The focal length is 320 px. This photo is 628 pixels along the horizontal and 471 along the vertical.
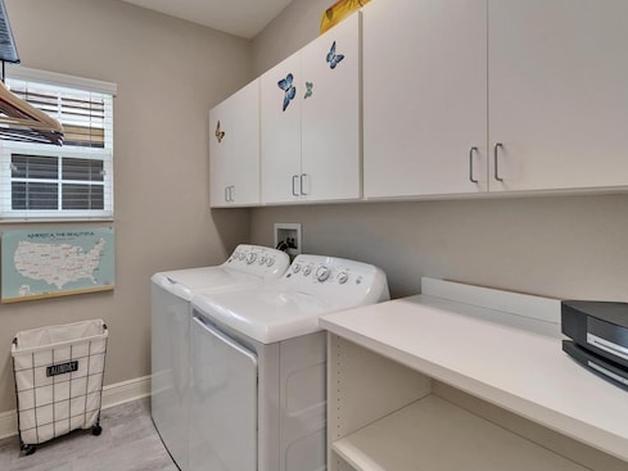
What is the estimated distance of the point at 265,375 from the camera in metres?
1.06

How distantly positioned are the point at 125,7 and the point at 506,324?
2.94 metres

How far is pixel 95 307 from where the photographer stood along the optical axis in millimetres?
2099

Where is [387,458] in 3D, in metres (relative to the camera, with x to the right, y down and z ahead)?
(0.23, 0.73, 1.10)

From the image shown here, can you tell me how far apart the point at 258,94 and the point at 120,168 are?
1135mm

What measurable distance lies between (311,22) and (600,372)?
2302 mm

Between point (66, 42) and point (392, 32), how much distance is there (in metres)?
2.11

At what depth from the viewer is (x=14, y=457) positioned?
65.5 inches

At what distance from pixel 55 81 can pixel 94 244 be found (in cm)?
108

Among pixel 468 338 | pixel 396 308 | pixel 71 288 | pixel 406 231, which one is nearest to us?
pixel 468 338

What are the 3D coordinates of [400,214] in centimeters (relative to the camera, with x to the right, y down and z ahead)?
(41, -10, 168)

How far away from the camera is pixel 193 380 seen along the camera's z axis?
1.49 meters

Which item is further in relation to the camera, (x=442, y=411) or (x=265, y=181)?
(x=265, y=181)

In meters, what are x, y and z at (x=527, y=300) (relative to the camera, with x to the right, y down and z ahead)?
(0.73, 0.23, 1.24)

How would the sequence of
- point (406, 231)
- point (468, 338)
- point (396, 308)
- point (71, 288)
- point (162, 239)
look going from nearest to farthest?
point (468, 338) < point (396, 308) < point (406, 231) < point (71, 288) < point (162, 239)

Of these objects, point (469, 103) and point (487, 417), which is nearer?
point (469, 103)

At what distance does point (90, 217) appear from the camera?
204 cm

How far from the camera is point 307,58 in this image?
63.1 inches

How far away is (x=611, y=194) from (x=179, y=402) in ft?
6.47

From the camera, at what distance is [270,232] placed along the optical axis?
101 inches

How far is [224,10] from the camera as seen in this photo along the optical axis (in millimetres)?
2354

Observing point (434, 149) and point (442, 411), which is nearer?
point (434, 149)

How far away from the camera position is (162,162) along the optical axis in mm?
2352
